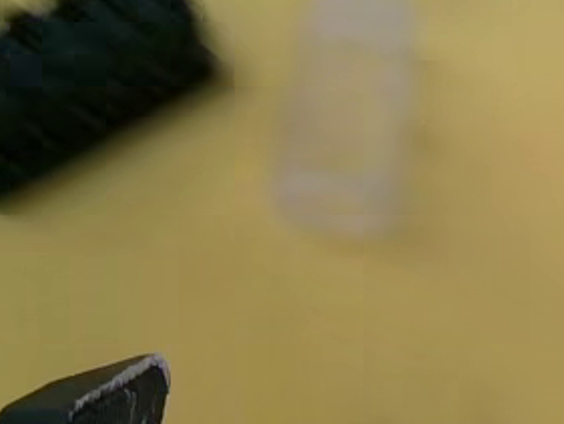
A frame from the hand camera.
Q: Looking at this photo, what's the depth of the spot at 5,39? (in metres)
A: About 0.258m.
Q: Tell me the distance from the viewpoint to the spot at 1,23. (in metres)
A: About 0.263m.
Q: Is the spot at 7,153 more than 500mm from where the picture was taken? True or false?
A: False.
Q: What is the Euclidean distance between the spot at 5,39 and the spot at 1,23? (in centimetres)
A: About 0.8cm.
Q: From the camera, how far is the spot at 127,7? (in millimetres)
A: About 269mm.
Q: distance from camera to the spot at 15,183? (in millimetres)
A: About 249mm.
